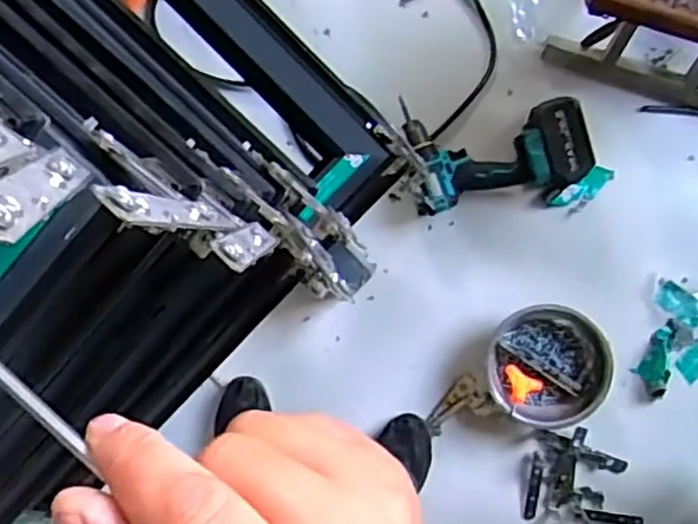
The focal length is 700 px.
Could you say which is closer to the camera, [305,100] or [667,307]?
[305,100]

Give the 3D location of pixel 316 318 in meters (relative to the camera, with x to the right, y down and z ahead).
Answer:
(-0.052, 0.090, 1.127)

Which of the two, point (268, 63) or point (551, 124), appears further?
point (551, 124)

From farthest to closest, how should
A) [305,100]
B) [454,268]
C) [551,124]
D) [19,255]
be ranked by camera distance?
1. [454,268]
2. [551,124]
3. [305,100]
4. [19,255]

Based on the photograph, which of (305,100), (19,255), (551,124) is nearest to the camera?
(19,255)

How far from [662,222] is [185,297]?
0.79m

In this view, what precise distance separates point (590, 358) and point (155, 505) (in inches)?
39.21

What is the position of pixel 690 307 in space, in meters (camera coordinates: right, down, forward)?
(0.519, 0.069, 1.068)

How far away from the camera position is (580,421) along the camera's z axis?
1.08 metres

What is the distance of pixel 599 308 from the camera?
108.2 cm

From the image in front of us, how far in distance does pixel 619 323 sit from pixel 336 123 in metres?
0.56

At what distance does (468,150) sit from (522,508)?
575mm

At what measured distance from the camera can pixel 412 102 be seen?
107.1 centimetres

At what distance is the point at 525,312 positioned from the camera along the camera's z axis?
1.08 meters

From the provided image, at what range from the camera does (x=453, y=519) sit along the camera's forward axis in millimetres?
1146

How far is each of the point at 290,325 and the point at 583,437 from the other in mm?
492

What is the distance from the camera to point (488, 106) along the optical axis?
107.0cm

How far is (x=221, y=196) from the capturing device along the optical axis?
1.553 feet

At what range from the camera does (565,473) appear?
1.11m

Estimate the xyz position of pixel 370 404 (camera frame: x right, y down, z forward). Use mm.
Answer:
(35, 227, 1125)

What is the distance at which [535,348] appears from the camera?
1.09 m

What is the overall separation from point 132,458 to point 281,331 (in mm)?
965
